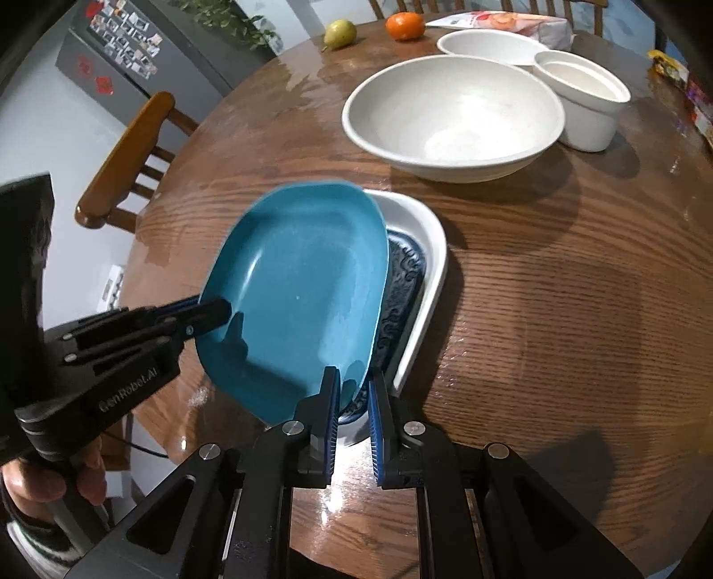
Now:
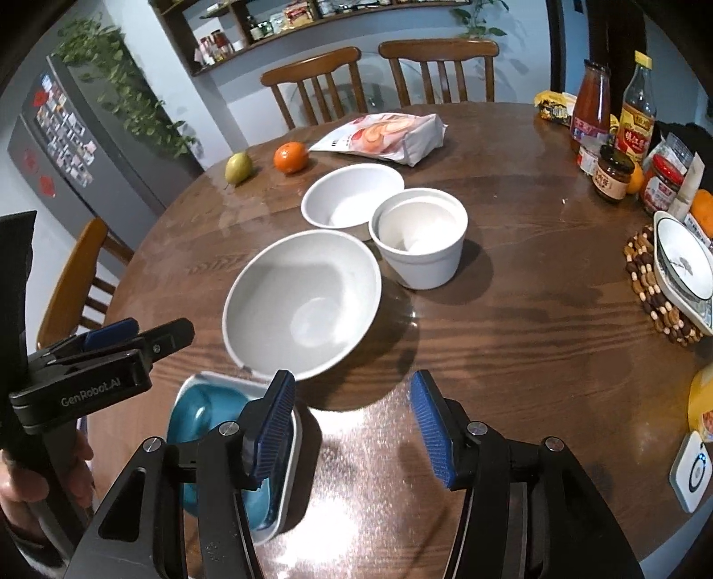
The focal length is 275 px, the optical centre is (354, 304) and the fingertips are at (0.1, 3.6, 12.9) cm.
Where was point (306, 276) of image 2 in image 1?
[447, 103]
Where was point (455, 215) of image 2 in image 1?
[612, 89]
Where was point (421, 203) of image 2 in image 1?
[576, 70]
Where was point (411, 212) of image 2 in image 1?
[566, 73]
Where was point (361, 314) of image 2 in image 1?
[523, 141]
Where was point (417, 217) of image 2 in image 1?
[571, 80]
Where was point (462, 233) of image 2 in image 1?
[627, 101]
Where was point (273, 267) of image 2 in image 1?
[408, 83]
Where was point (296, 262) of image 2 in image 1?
[436, 83]
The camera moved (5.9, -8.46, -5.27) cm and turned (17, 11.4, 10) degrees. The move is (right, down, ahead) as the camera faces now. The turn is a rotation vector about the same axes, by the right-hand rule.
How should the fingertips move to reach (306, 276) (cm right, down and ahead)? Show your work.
Match in image 1: (447, 103)
Lens distortion: too large to triangulate
Depth by eye ~ 27.2 cm
Right of the camera = (x - centre x) * depth / focal length = (306 - 354) * 27.2 / 275 = -4.7 cm
Down from the camera = (y - centre y) * depth / focal length = (276 - 304) * 27.2 / 275 = -2.8 cm
From the fingertips = (right, down, depth) - fingertips = (-4.7, -2.8, 27.2) - (0.1, 3.6, 12.9) = (-4.8, -6.4, 14.3) cm
Between the fingers? no
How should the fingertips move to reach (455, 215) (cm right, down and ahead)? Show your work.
Match in image 1: (612, 89)
Lens distortion: too large to triangulate
Depth by eye ~ 22.2 cm
Right of the camera ~ 8.9 cm
Down from the camera ~ -7.8 cm
From the fingertips = (right, down, depth) - fingertips = (8.9, -7.8, 22.2) - (0.1, 3.6, 12.9) = (8.8, -11.4, 9.3) cm
Between the fingers? no
